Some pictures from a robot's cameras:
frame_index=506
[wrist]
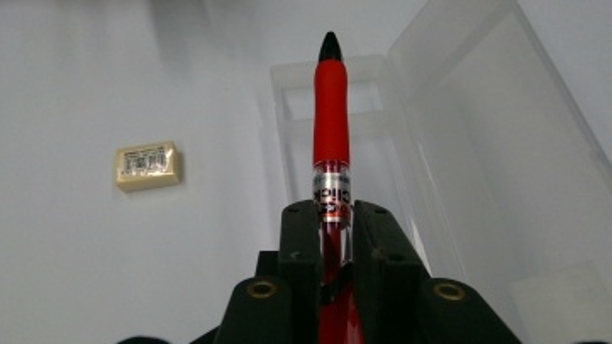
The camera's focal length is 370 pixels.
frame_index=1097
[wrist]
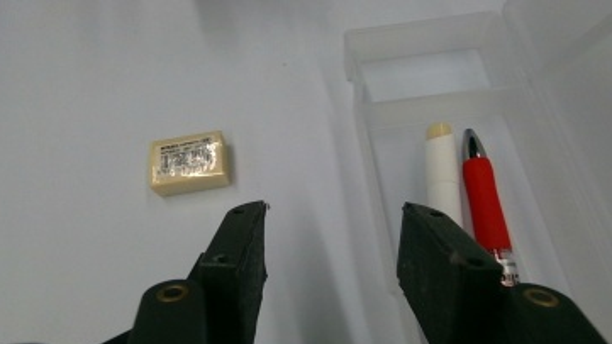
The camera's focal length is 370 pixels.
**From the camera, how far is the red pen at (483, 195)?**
The camera is 144 mm from the red pen at (483, 195).

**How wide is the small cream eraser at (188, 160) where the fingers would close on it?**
That'd be about 33 mm.

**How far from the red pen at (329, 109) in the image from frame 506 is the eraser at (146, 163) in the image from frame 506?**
139 mm or so.

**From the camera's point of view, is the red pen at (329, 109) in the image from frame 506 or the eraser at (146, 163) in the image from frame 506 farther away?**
Looks like the eraser.

